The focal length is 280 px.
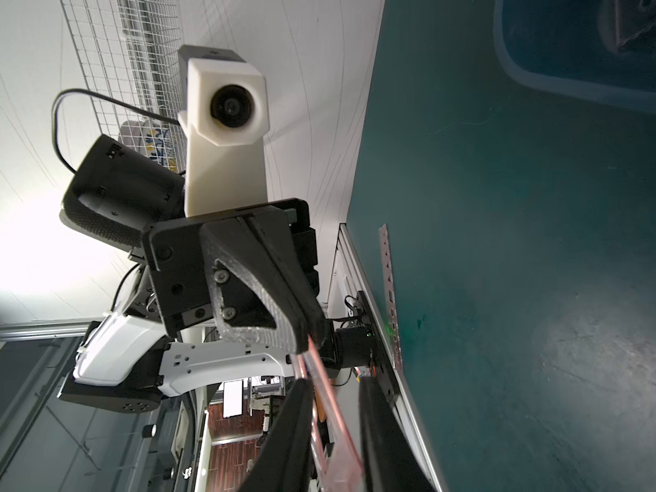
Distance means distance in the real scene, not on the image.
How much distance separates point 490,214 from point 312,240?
166 millimetres

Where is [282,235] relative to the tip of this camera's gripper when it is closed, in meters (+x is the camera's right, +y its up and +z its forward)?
(-0.027, 0.055, 0.046)

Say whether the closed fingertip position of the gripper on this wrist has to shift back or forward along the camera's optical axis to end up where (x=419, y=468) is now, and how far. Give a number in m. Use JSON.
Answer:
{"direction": "back", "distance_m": 0.034}

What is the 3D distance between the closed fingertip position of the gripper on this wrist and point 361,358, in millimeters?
390

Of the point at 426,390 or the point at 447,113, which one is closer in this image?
the point at 447,113

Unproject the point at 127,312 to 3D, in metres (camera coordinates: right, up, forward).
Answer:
(-0.220, -0.068, 0.300)

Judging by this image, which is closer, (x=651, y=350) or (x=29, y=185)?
(x=651, y=350)

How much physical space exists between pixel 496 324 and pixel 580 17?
0.680 ft

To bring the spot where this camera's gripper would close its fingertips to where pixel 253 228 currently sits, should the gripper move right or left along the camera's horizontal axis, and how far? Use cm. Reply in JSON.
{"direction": "left", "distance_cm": 4.2}

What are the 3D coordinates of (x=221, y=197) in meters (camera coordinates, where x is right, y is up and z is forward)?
(-0.062, 0.026, 0.158)

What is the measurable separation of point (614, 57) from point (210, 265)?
252 mm

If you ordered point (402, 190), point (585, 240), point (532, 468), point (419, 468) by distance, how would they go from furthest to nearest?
point (402, 190) > point (532, 468) > point (585, 240) > point (419, 468)

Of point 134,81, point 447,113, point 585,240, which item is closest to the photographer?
point 585,240

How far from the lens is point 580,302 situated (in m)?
0.174

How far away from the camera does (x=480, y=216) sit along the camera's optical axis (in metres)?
0.252

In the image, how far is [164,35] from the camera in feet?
1.393

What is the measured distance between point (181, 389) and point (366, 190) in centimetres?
42.3

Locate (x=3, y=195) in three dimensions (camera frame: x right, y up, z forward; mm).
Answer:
(-634, 92, 527)

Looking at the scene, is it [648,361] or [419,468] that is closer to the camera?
[419,468]

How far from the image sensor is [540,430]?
0.649 feet

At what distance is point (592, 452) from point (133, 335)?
41.0cm

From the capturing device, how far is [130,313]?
0.301 metres

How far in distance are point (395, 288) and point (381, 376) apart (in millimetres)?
140

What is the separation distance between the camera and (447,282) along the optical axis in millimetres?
292

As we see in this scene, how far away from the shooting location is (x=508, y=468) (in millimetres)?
222

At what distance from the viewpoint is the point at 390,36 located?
1.408 ft

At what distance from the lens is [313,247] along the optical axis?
176mm
